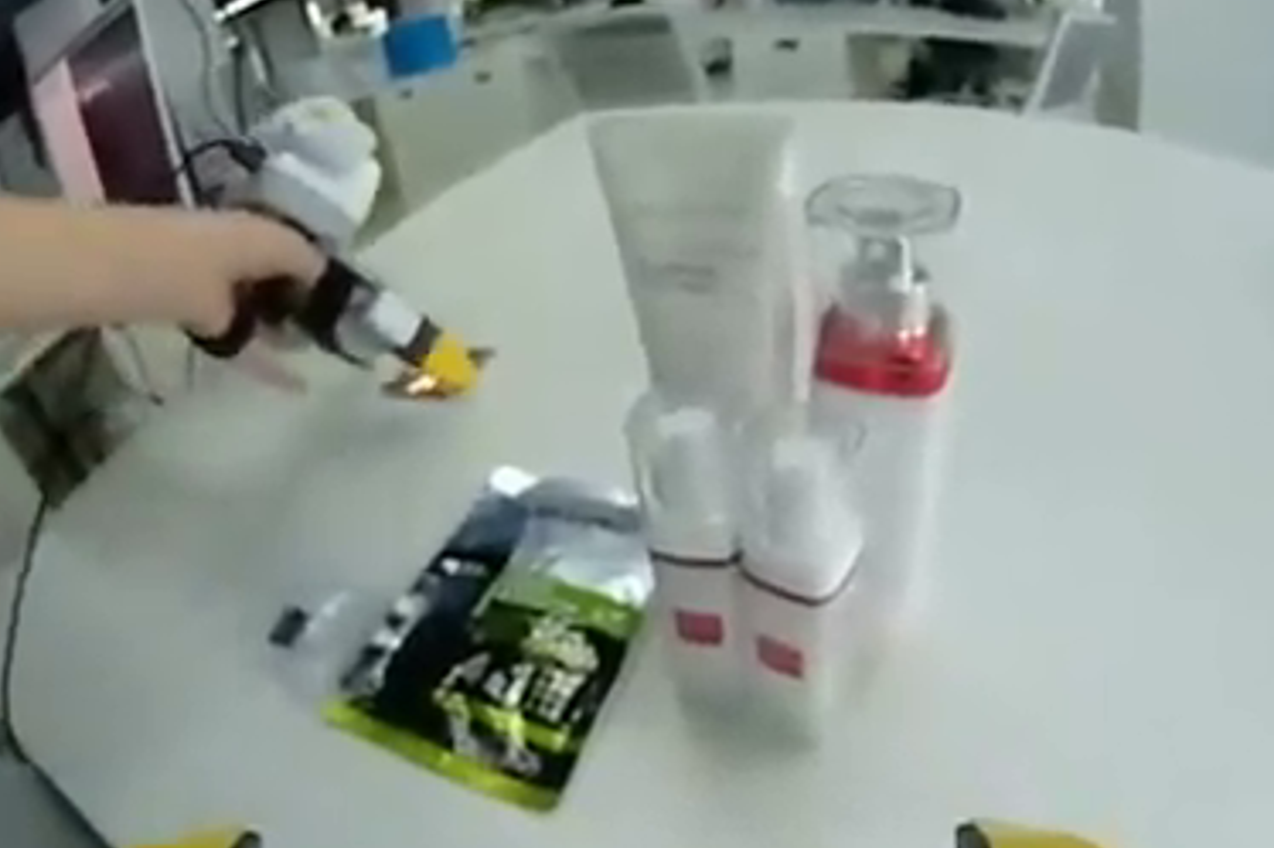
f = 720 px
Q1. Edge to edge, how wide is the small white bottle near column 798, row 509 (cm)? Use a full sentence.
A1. The span of the small white bottle near column 798, row 509 from edge to edge is 2.8 centimeters.

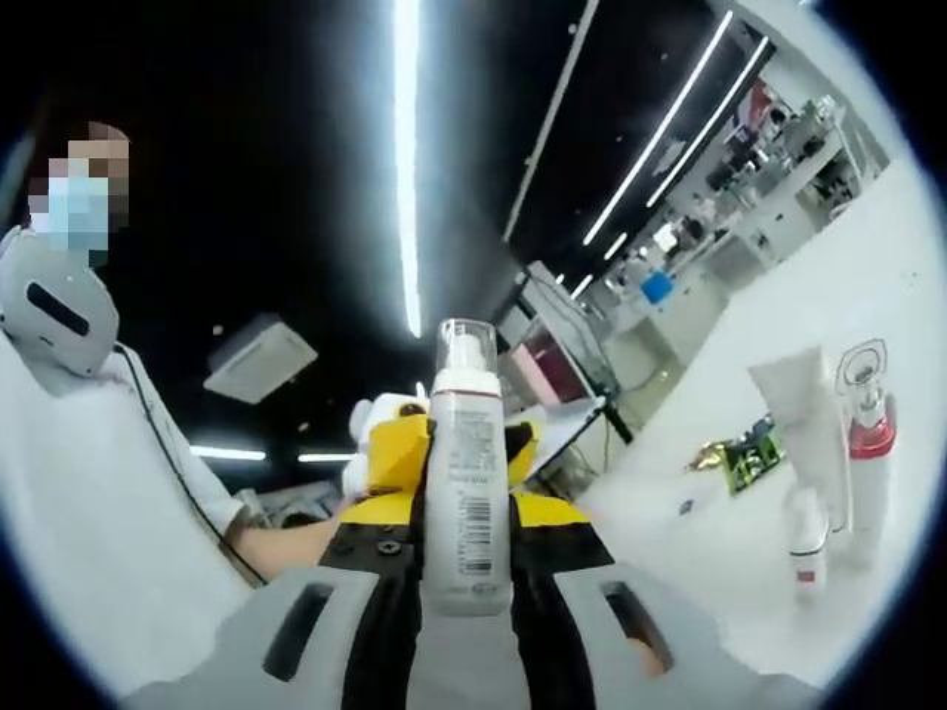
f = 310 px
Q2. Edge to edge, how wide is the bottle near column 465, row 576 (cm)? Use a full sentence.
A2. The span of the bottle near column 465, row 576 from edge to edge is 2.7 centimeters.

